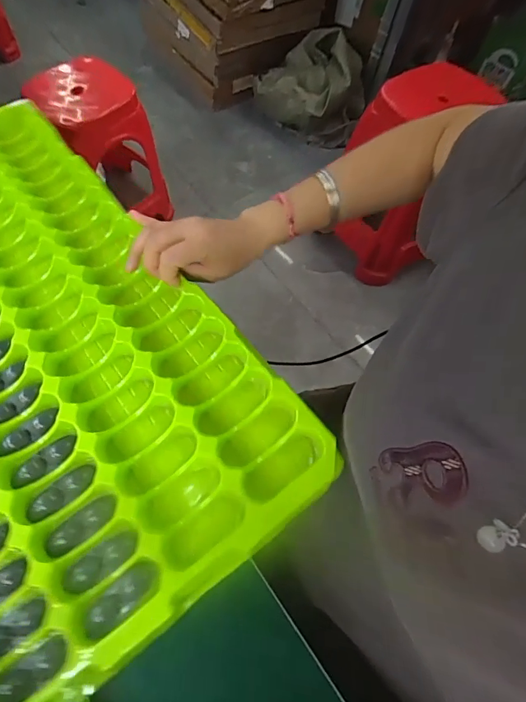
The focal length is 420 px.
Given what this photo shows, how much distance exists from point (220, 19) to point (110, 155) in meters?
0.586

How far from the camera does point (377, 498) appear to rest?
0.265 metres

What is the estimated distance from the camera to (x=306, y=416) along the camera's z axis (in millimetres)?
341

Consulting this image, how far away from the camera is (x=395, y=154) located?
0.429 meters

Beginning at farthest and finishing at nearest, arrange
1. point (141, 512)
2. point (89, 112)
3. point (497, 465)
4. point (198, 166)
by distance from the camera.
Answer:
point (198, 166) > point (89, 112) > point (141, 512) > point (497, 465)

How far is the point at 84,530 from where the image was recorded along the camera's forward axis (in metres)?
0.311

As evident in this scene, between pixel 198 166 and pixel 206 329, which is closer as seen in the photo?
pixel 206 329

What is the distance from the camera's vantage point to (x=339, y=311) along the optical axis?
1.383 m

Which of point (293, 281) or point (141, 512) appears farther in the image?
point (293, 281)

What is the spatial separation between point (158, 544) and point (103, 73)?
129.1 centimetres

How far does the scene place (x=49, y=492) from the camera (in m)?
0.318

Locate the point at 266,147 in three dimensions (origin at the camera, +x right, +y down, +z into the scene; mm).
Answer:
(-3, -766, 1596)

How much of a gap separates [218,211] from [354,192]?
117.9cm

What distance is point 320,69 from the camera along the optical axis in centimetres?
159.2

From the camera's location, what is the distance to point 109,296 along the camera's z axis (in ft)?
1.288

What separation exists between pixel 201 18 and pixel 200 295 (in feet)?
5.176

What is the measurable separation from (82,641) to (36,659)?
0.128 ft

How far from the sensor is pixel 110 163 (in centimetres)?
143.3

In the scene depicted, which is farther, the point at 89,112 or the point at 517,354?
the point at 89,112

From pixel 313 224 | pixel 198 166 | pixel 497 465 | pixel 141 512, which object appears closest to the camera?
pixel 497 465

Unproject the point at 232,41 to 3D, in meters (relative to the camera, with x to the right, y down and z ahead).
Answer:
(-0.121, -1.094, 1.482)

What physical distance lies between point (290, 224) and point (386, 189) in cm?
10.1

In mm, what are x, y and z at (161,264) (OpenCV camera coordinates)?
(-95, -78, 370)
